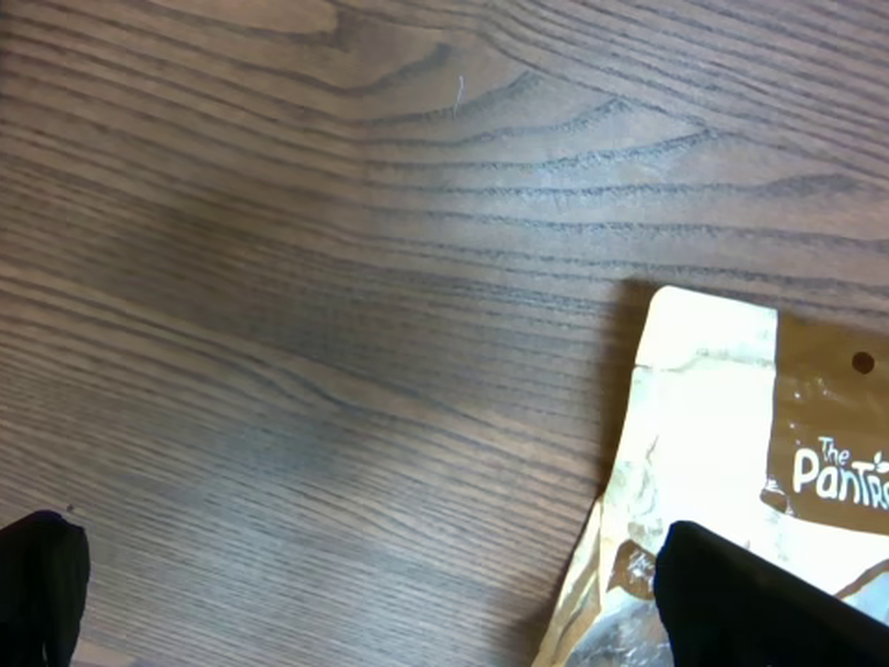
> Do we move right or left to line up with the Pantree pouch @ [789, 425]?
right
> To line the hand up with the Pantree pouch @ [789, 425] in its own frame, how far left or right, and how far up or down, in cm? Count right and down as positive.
[13.9, 4.0]
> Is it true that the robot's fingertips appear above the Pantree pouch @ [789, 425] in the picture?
no
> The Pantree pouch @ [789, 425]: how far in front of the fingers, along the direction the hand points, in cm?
9.1
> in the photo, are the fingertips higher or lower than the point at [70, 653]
higher
